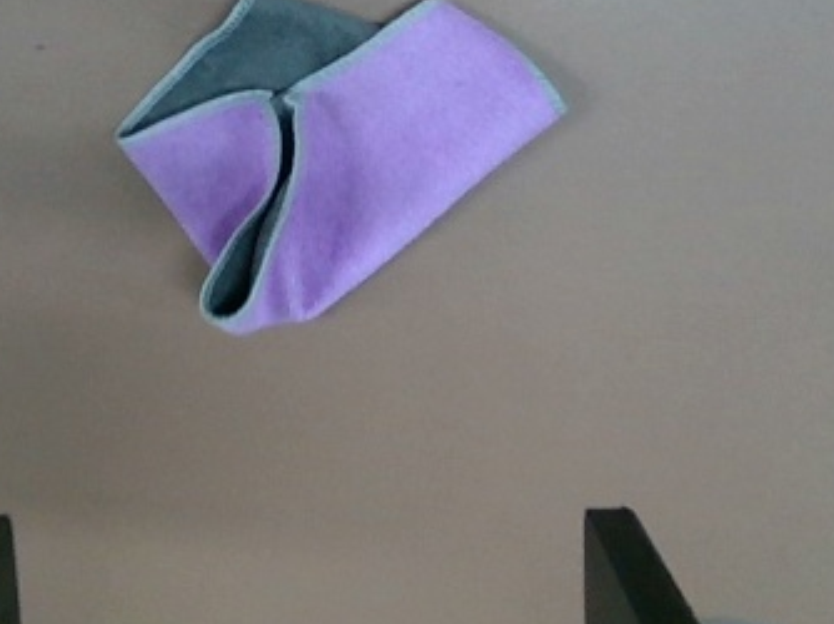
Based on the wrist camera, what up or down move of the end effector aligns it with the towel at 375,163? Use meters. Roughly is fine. Up 0.03 metres
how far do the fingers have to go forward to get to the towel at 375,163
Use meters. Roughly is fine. Approximately 0.29 metres
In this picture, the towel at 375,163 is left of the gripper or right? Right
